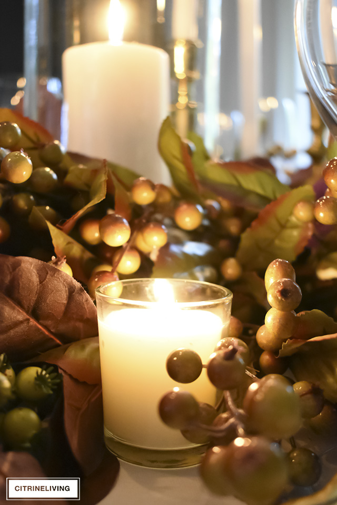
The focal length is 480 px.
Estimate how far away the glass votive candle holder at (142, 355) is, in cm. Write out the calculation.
Edge pixels: (163, 278), (163, 467)
Real span ≈ 9.7 cm
Span in pixels = 467 - 278 = 189 px
Distance from the camera = focal length * real span / span in pixels = 480 * 9.7 / 189 = 24.6 cm
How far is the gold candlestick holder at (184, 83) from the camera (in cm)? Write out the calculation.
Edge pixels: (181, 38), (186, 137)
Real span ≈ 13.3 cm
Span in pixels = sqrt((186 - 181)^2 + (137 - 38)^2) = 99 px
Distance from the camera = focal length * real span / span in pixels = 480 * 13.3 / 99 = 64.5 cm
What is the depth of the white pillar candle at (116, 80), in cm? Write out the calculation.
Edge pixels: (154, 0), (154, 182)
Real span ≈ 16.9 cm
Span in pixels = 182 - 0 = 182 px
Distance from the camera = focal length * real span / span in pixels = 480 * 16.9 / 182 = 44.6 cm
